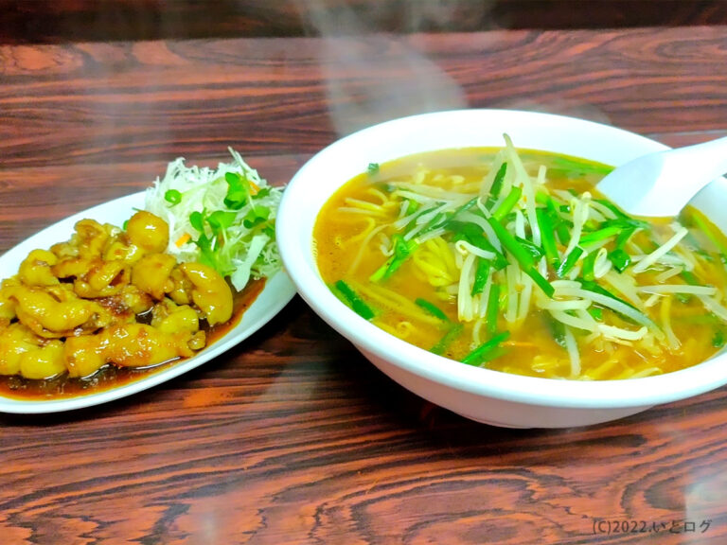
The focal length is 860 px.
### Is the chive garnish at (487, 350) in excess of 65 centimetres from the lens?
No.

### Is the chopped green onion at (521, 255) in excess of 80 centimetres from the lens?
No.

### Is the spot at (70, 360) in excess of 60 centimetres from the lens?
No.

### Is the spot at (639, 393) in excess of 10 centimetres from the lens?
Yes.

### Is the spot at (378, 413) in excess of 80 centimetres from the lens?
No.

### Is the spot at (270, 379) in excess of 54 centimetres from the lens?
No.

